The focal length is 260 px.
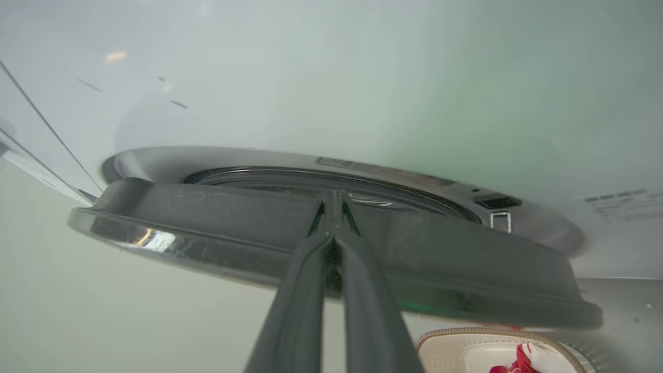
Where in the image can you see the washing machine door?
(207, 217)

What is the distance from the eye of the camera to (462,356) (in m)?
0.56

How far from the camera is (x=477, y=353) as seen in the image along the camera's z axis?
0.54 m

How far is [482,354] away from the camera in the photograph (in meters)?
0.53
